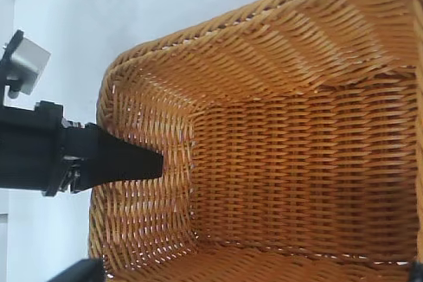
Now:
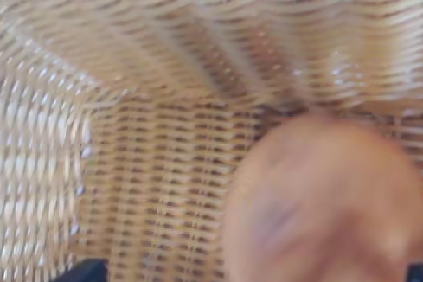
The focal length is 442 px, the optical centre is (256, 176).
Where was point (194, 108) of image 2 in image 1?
[245, 105]
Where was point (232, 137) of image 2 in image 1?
[266, 117]
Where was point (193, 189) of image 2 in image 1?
[248, 152]
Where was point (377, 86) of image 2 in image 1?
[327, 70]
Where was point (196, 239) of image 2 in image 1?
[252, 180]
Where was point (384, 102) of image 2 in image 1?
[337, 78]
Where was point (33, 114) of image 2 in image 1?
[162, 125]
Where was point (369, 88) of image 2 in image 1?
[325, 72]
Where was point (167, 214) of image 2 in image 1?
[236, 170]
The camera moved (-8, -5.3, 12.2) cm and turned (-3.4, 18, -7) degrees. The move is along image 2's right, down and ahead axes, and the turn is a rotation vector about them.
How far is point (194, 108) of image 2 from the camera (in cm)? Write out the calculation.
In image 1: (245, 105)
Lens distortion: small
With the camera's turn undone = (245, 105) rotated by (3.4, -18, 7) degrees = (111, 63)
Shift in x = 111 - 194 = -83 px
Pixels from centre = 111 - 256 = -145 px
Depth = (focal length · move right - pixels from centre · move ahead) / shift = (442 · (-8) - (-145) · 12.2) / (-83) = (-3536 - (-1769)) / (-83) = -1767 / (-83) = 21.3 cm
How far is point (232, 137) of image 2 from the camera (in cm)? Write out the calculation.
In image 1: (266, 117)
Lens distortion: small
With the camera's turn undone = (266, 117) rotated by (3.4, -18, 7) degrees = (132, 80)
Shift in x = 132 - 232 = -100 px
Pixels from centre = 132 - 256 = -124 px
Depth = (focal length · move right - pixels from centre · move ahead) / shift = (442 · (-8) - (-124) · 12.2) / (-100) = (-3536 - (-1512.8)) / (-100) = -2023.2 / (-100) = 20.2 cm
